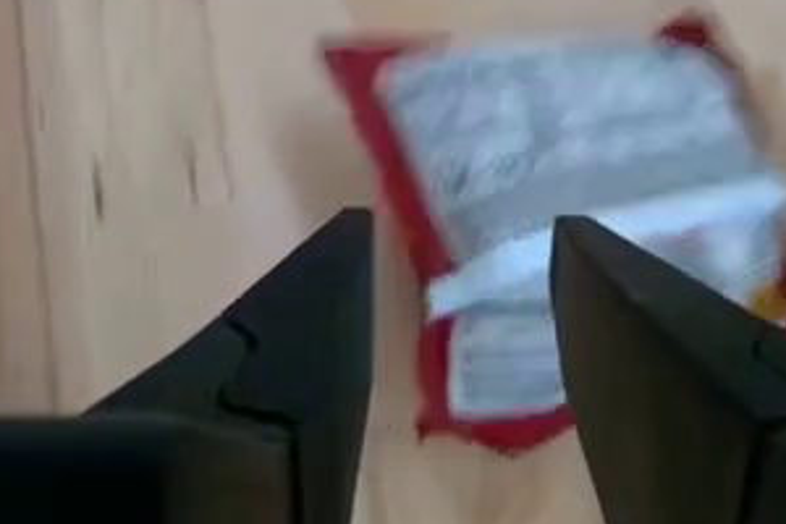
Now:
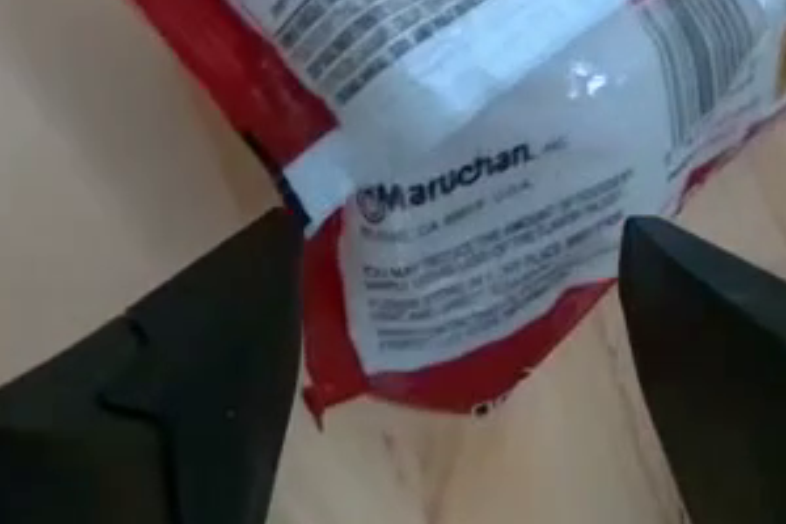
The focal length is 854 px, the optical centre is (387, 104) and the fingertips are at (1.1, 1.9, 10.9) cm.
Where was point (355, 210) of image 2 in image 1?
[461, 318]
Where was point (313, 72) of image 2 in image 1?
[458, 241]
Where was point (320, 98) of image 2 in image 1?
[457, 255]
